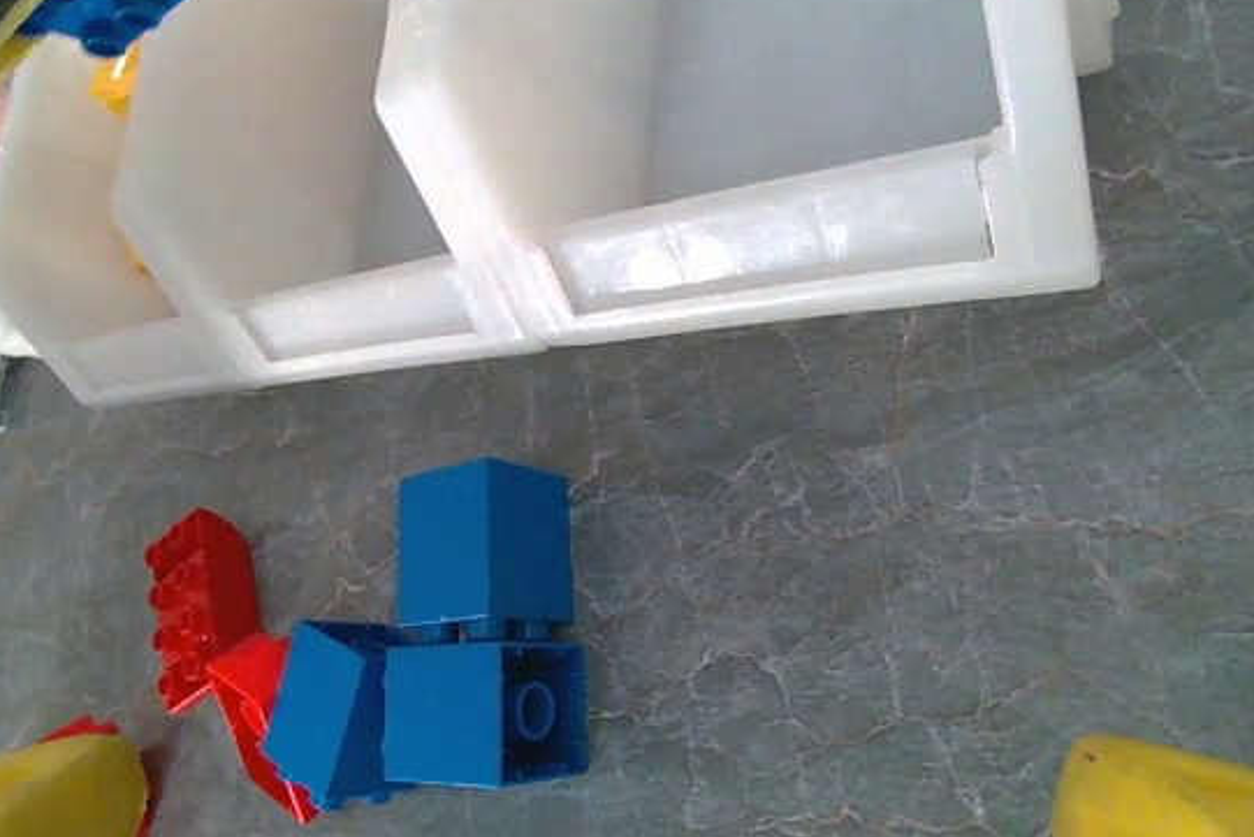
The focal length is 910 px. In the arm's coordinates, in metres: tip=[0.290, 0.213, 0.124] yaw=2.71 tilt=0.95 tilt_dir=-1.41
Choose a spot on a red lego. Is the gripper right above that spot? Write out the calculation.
Red lego: at (205, 597)
Spot straight below the gripper: (943, 744)
Gap right in the image ≈ -0.231 m
Gap up in the image ≈ 0.042 m
Image right, in the arm's axes = (cos(yaw), sin(yaw)) = (cos(2.71), sin(2.71)) = (-0.908, 0.418)
Image up, in the arm's axes = (-sin(yaw), cos(yaw)) = (-0.418, -0.908)
Move = gap right × image right + gap up × image up = -0.231 × (-0.908, 0.418) + 0.042 × (-0.418, -0.908) = (0.192, -0.135) m
Target = tip + move = (0.290, 0.213) + (0.192, -0.135) = (0.482, 0.078) m
Distance to move = √(0.192² + (-0.135)²) = 0.235 m
Lined up (within 0.02 m)? 0.235 ≥ 0.02, so no
